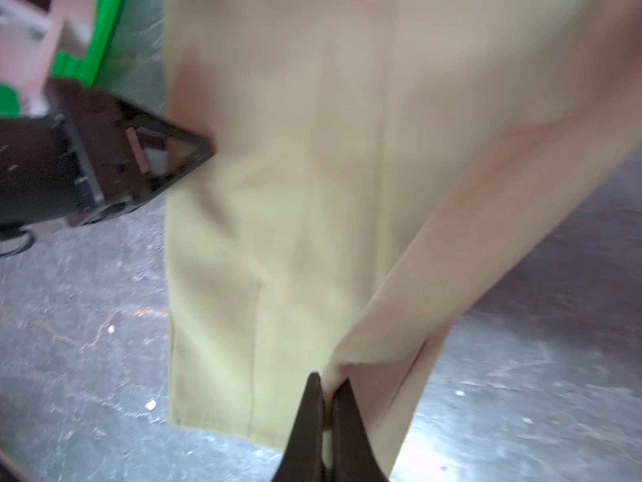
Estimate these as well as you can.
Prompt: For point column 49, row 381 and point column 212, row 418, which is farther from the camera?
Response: point column 49, row 381

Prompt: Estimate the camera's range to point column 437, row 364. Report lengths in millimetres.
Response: 185

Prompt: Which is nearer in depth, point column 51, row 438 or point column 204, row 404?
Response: point column 204, row 404

